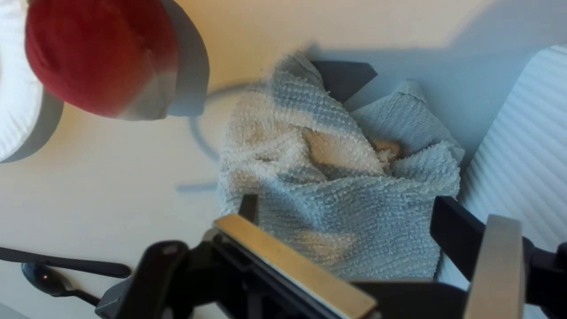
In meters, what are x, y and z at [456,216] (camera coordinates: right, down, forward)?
(0.074, 0.024, 0.141)

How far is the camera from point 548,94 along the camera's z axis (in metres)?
0.177

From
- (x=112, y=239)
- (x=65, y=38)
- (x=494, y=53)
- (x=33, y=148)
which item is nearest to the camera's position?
(x=65, y=38)

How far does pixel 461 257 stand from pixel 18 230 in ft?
1.344

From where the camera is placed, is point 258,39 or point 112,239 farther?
point 112,239

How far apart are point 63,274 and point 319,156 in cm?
34.3

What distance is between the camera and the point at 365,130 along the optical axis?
21.6 centimetres

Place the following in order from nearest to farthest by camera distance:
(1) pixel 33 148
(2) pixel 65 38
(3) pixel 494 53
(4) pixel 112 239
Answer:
(2) pixel 65 38 < (3) pixel 494 53 < (1) pixel 33 148 < (4) pixel 112 239

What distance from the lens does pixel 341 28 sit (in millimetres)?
197

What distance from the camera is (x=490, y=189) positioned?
204 mm

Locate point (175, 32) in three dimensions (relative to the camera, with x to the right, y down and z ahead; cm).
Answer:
(-7.1, -8.4, 21.1)

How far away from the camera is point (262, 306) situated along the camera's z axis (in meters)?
0.095

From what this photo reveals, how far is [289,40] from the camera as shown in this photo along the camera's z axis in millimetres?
205

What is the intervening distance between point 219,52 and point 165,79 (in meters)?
0.044

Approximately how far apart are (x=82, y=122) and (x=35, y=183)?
9.6cm

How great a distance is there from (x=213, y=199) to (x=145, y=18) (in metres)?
0.157

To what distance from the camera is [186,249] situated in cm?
10.5

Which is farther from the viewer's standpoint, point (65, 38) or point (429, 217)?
point (429, 217)

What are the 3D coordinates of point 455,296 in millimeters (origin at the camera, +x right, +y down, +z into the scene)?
(46, 37, 88)

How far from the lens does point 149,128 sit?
254 millimetres

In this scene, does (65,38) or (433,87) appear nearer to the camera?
(65,38)

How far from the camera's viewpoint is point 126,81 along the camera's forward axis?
170 millimetres

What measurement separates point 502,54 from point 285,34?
0.131 m
